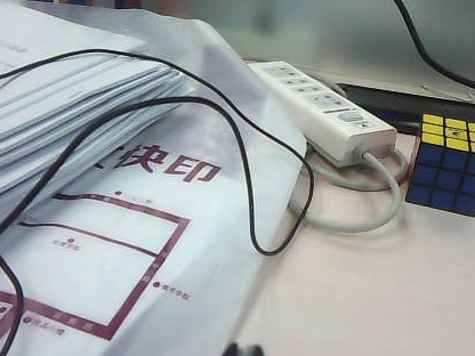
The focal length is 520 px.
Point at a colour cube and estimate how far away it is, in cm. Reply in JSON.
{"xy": [451, 162], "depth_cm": 40.5}
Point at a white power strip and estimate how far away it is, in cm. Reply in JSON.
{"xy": [345, 132], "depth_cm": 43.2}
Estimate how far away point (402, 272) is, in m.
0.354
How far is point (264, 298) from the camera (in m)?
0.318
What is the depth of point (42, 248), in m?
0.291
